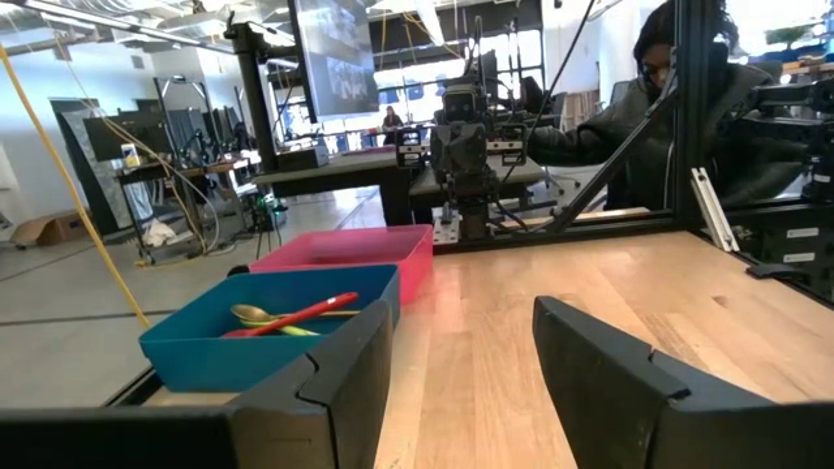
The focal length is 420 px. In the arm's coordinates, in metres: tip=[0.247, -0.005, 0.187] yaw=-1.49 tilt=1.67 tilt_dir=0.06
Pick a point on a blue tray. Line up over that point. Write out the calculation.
Blue tray: at (203, 364)
Spot straight below the gripper: below the picture
Gap right in the picture ≈ -0.252 m
Gap up in the picture ≈ 0.280 m
Picture right, in the arm's axes = (cos(yaw), sin(yaw)) = (cos(-1.49), sin(-1.49)) = (0.081, -0.997)
Picture up, in the arm's axes = (-sin(yaw), cos(yaw)) = (0.997, 0.081)
Move = gap right × picture right + gap up × picture up = -0.252 × (0.081, -0.997) + 0.280 × (0.997, 0.081) = (0.259, 0.274) m
Target = tip + move = (0.247, -0.005) + (0.259, 0.274) = (0.506, 0.269) m
Length of the move = √(0.259² + 0.274²) = 0.377 m
Lined up before the move (within 0.02 m)? 0.377 ≥ 0.02, so no
